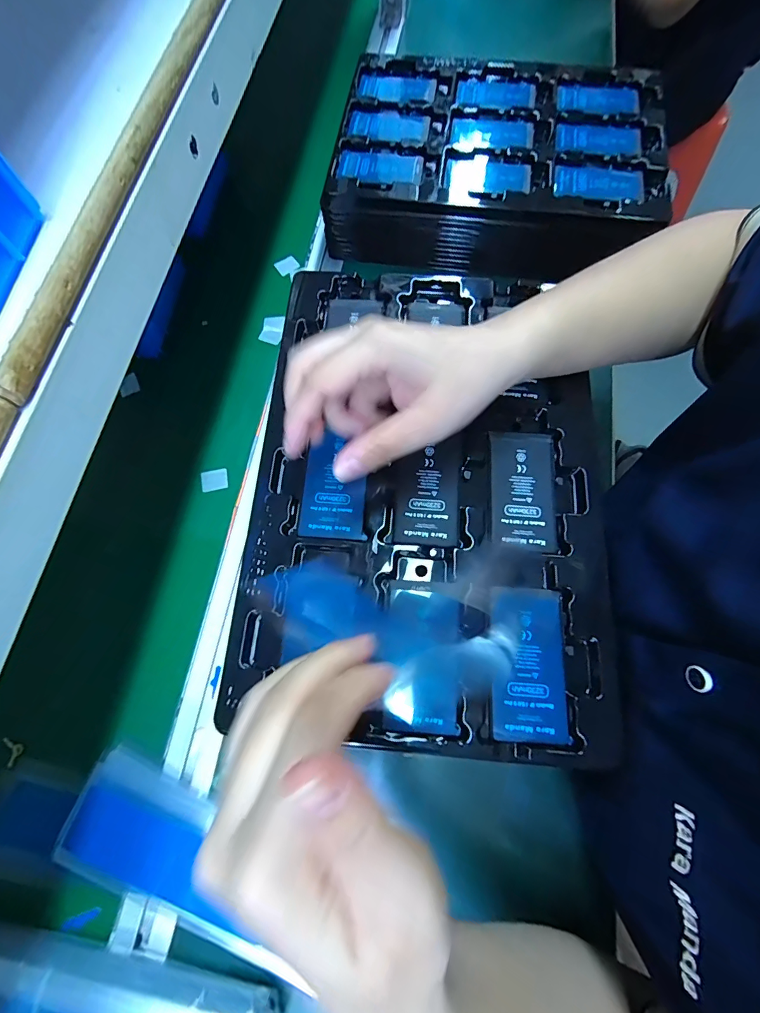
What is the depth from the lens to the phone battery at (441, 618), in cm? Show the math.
Edges: (422, 583), (420, 735)
True size across the view ≈ 9.0 cm
Size in pixels = sqrt((422 - 420)^2 + (735 - 583)^2) = 152 px
Focal length ≈ 420 px
Distance = focal length * true size / size in pixels = 420 * 9.0 / 152 = 24.9 cm
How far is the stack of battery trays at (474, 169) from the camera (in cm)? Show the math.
Edges: (326, 173), (671, 198)
True size across the view ≈ 38.5 cm
Size in pixels = sqrt((671 - 326)^2 + (198 - 173)^2) = 346 px
Distance = focal length * true size / size in pixels = 420 * 38.5 / 346 = 46.7 cm
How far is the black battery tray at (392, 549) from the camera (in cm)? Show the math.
Edges: (417, 278), (417, 753)
True size across the view ≈ 32.1 cm
Size in pixels = 753 - 278 = 475 px
Distance = focal length * true size / size in pixels = 420 * 32.1 / 475 = 28.4 cm
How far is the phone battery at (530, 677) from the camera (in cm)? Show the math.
Edges: (532, 589), (530, 745)
True size across the view ≈ 9.2 cm
Size in pixels = sqrt((532 - 530)^2 + (745 - 589)^2) = 156 px
Distance = focal length * true size / size in pixels = 420 * 9.2 / 156 = 24.8 cm
